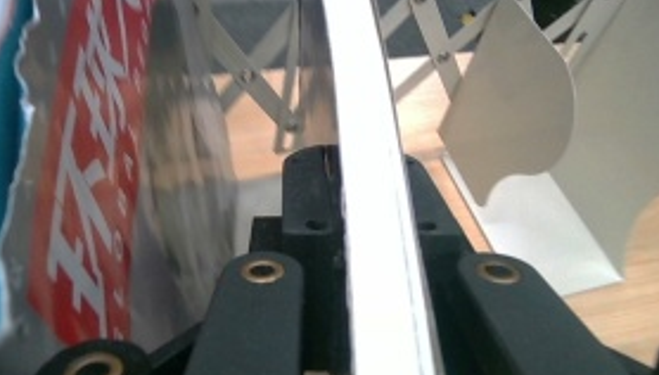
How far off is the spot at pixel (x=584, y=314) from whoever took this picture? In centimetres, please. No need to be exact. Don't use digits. Thirty-seven centimetres.
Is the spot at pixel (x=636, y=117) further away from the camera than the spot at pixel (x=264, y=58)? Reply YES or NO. YES.
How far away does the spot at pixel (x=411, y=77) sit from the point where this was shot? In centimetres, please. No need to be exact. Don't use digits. Thirty-six centimetres.
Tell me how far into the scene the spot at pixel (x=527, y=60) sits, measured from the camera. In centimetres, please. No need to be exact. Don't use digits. Thirty-one centimetres.
